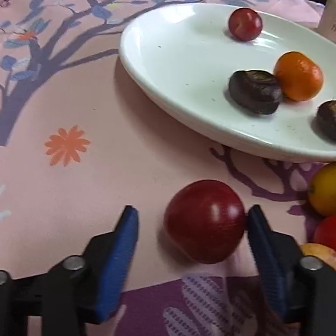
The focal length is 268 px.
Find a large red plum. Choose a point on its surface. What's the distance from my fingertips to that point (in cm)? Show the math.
Where the fingertips would meet: pixel (190, 216), depth ≈ 13.1 cm
Large red plum: pixel (204, 221), depth ≈ 10.9 cm
Ahead = object depth - fingertip depth = 10.9 - 13.1 = -2.2 cm
Right of the fingertips ≈ 0.6 cm
Down from the fingertips ≈ -0.4 cm
Straight-line distance = √(ahead² + right² + down²) = √((-2.2)² + 0.6² + (-0.4)²) = 2.3 cm
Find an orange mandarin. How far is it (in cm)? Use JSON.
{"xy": [299, 75], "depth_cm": 20.3}
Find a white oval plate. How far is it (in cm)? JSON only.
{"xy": [179, 57], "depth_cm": 25.0}
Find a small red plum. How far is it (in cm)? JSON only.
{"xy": [245, 24], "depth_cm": 28.0}
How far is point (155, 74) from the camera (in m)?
0.22
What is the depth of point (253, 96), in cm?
19.1
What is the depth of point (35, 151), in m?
0.16
